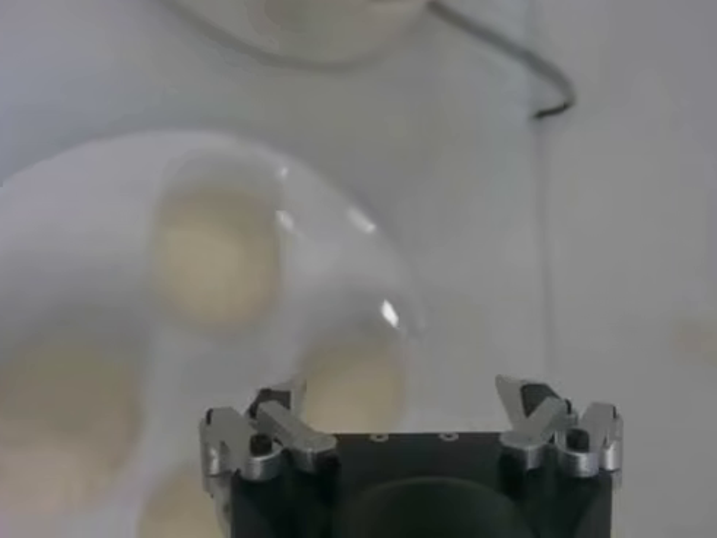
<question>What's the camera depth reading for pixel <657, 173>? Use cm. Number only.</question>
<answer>45</answer>
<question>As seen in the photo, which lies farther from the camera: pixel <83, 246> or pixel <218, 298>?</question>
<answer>pixel <218, 298></answer>
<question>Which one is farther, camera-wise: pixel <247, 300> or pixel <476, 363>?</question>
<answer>pixel <476, 363></answer>
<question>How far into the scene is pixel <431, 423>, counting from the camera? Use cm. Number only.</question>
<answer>40</answer>
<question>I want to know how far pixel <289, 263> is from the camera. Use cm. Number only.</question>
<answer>35</answer>
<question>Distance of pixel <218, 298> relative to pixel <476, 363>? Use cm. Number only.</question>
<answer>23</answer>
